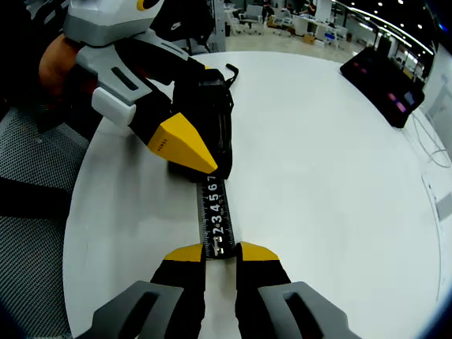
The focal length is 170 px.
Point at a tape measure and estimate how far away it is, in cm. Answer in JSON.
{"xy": [218, 242], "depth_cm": 11.0}
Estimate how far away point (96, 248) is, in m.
0.126
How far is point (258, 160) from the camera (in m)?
0.178
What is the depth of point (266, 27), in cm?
307.6
